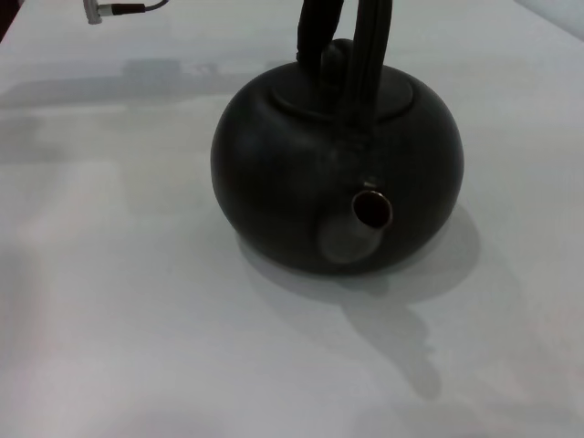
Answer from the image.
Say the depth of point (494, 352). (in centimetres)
25.4 centimetres.
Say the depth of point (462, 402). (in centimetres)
23.3 centimetres.
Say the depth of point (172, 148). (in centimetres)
39.6 centimetres.
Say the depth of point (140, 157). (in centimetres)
38.5 centimetres.
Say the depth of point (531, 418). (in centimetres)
22.8 centimetres.
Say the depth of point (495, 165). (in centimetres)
38.2 centimetres.
